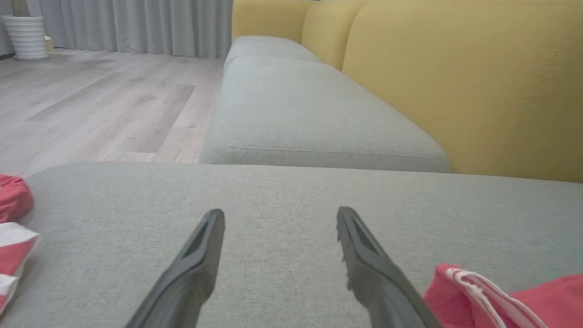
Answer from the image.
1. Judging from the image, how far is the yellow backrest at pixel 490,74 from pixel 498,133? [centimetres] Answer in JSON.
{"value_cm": 13.1}
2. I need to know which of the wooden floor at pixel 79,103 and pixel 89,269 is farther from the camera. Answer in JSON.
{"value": "wooden floor at pixel 79,103"}
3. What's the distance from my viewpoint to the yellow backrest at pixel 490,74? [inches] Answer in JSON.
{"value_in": 25.3}
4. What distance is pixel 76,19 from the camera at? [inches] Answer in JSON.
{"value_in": 124.3}
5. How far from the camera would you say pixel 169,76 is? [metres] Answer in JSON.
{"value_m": 2.499}
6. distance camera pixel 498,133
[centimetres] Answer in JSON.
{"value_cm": 62.0}
